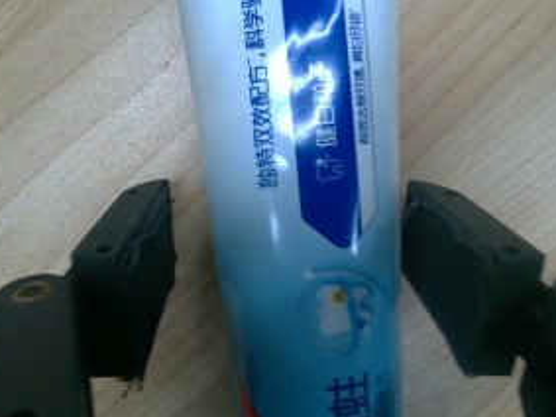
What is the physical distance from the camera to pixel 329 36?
0.245 feet

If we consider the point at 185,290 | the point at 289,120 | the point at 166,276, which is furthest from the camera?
the point at 185,290

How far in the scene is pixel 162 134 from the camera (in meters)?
0.105

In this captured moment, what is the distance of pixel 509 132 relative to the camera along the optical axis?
109 millimetres

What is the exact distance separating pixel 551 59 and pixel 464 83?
22mm

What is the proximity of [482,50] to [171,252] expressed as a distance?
0.289 feet

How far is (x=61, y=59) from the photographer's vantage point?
0.101 meters

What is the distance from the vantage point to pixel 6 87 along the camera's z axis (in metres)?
0.101

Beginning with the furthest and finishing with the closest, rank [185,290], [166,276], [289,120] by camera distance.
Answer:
1. [185,290]
2. [166,276]
3. [289,120]

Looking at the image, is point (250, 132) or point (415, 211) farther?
point (415, 211)

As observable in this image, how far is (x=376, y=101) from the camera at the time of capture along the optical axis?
7.3 cm

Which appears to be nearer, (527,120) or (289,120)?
(289,120)

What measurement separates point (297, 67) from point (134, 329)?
2.09 inches

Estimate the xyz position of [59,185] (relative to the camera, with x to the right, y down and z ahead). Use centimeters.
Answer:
(-5.5, -0.6, 10.5)

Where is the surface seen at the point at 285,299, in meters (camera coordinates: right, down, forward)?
(0.001, 0.015, 0.071)

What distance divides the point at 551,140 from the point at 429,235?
50mm

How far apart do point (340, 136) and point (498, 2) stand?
0.213 ft

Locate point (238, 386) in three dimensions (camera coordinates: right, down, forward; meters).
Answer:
(-0.008, 0.034, 0.080)

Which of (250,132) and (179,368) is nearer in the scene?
(250,132)

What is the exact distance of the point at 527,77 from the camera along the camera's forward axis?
107 millimetres

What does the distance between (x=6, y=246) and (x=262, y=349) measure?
0.253ft

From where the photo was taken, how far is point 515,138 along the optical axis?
0.360 ft

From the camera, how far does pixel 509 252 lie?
7.2 cm
